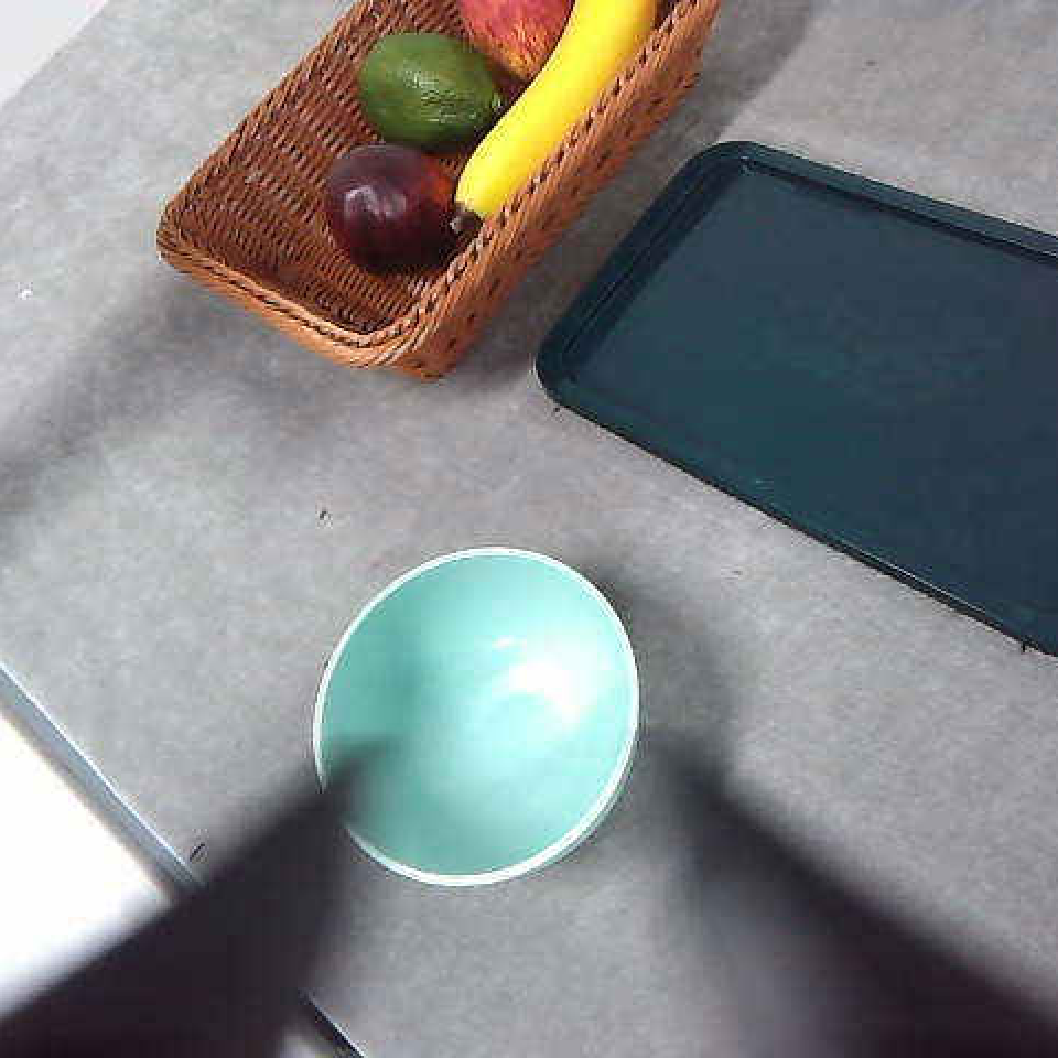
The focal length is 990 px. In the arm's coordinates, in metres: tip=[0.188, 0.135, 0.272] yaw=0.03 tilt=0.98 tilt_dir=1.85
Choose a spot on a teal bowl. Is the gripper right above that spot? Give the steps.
Teal bowl: at (479, 693)
Going straight down, the gripper lands at: (769, 1007)
Gap right in the image ≈ -0.098 m
Gap up in the image ≈ 0.116 m
Image right, in the arm's axes = (cos(yaw), sin(yaw)) = (cos(0.03), sin(0.03)) = (1.000, 0.030)
Image up, in the arm's axes = (-sin(yaw), cos(yaw)) = (-0.030, 1.000)
Move = gap right · image right + gap up · image up = -0.098 · (1.000, 0.030) + 0.116 · (-0.030, 1.000) = (-0.101, 0.113) m
Target = tip + move = (0.188, 0.135) + (-0.101, 0.113) = (0.087, 0.248) m
Length of the move = √((-0.101)² + 0.113²) = 0.152 m
Lined up (within 0.02 m)? 0.152 ≥ 0.02, so no
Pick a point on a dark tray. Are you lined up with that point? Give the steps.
Dark tray: at (948, 391)
Going straight down, the gripper lands at: (769, 1007)
Gap right in the image ≈ 0.101 m
Gap up in the image ≈ 0.218 m
Image right, in the arm's axes = (cos(yaw), sin(yaw)) = (cos(0.03), sin(0.03)) = (1.000, 0.030)
Image up, in the arm's axes = (-sin(yaw), cos(yaw)) = (-0.030, 1.000)
Move = gap right · image right + gap up · image up = 0.101 · (1.000, 0.030) + 0.218 · (-0.030, 1.000) = (0.094, 0.221) m
Target = tip + move = (0.188, 0.135) + (0.094, 0.221) = (0.282, 0.356) m
Length of the move = √(0.094² + 0.221²) = 0.240 m
Lined up (within 0.02 m)? 0.240 ≥ 0.02, so no
